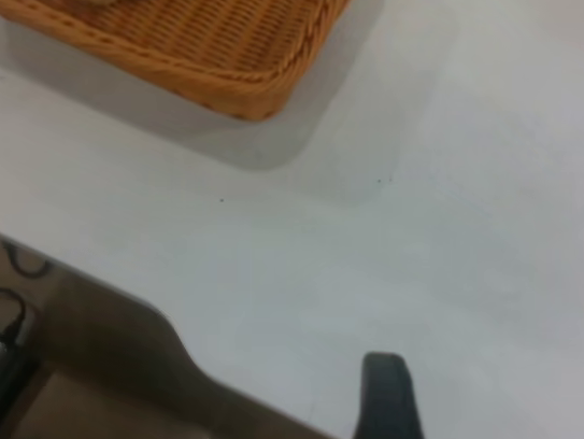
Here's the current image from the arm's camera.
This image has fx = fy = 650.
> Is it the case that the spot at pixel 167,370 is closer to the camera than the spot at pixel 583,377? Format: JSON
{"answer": false}
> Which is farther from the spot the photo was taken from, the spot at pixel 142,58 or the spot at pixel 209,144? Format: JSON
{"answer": "spot at pixel 209,144"}
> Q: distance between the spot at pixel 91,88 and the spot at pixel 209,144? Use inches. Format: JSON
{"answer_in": 3.8}
